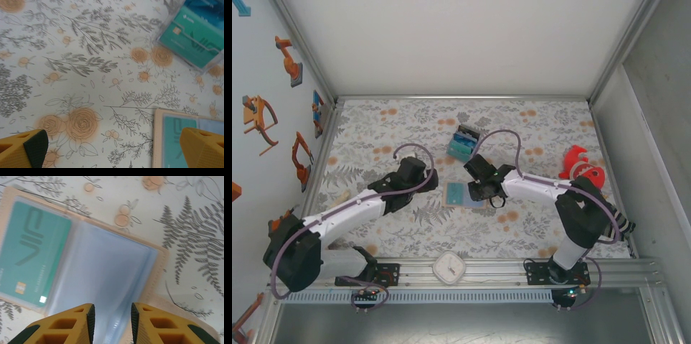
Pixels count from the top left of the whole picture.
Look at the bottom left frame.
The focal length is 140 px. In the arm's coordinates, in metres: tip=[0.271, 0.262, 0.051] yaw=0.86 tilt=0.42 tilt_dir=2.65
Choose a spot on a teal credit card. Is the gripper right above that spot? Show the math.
Teal credit card: pixel (33, 251)
Going straight down, the gripper lands at: (116, 294)
Offset right in the image ≈ -0.077 m
Offset up in the image ≈ 0.041 m
Image right, in the arm's axes = (cos(yaw), sin(yaw)) = (cos(0.86), sin(0.86)) = (0.652, 0.758)
Image up, in the arm's axes = (-sin(yaw), cos(yaw)) = (-0.758, 0.652)
Move = offset right × image right + offset up × image up = -0.077 × (0.652, 0.758) + 0.041 × (-0.758, 0.652) = (-0.081, -0.032) m
Goal = tip + move = (0.271, 0.262) + (-0.081, -0.032) = (0.190, 0.230) m
Length of the move = √((-0.081)² + (-0.032)²) = 0.087 m
Lined up (within 0.02 m)? 0.087 ≥ 0.02, so no
